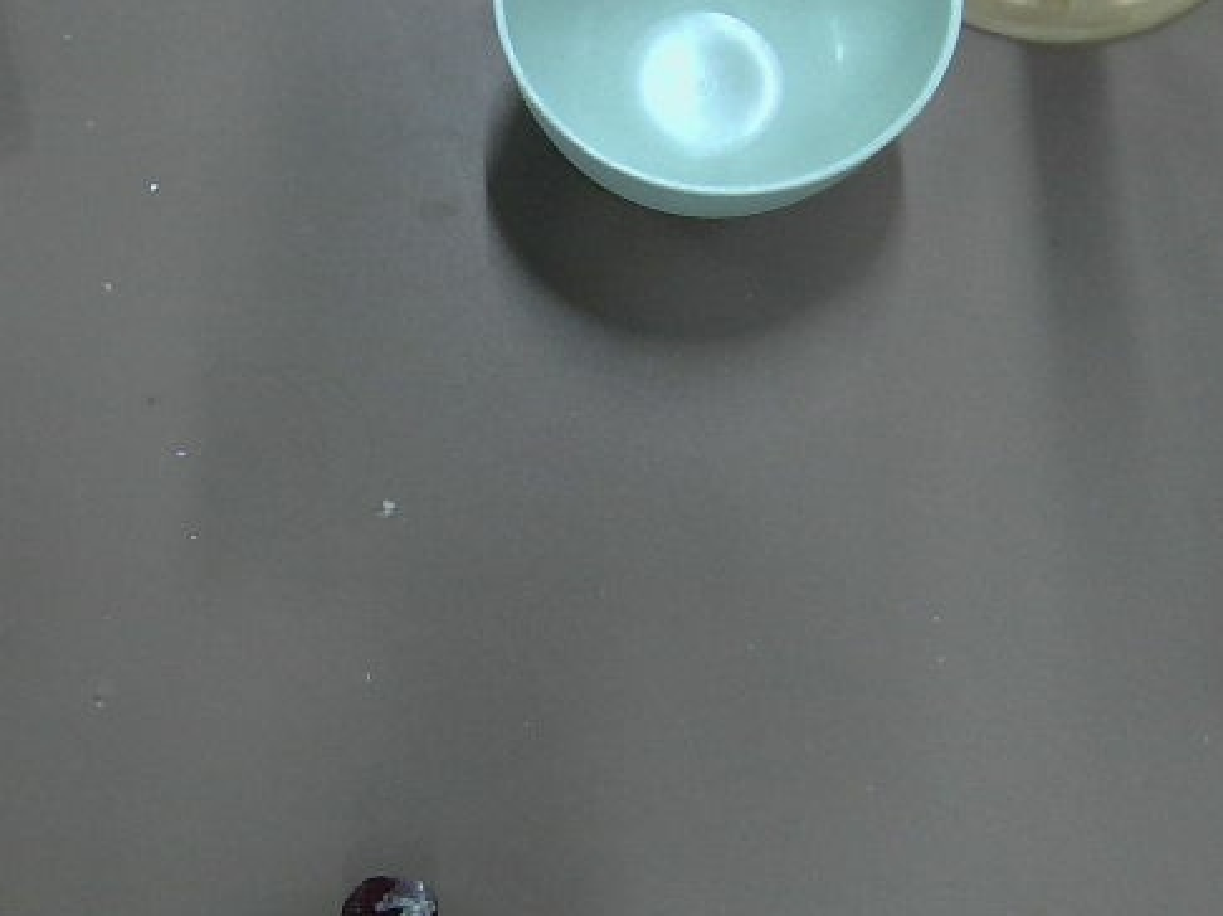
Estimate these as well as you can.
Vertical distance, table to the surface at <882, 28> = 32 mm.
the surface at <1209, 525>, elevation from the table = 0 mm.
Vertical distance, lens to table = 358 mm.
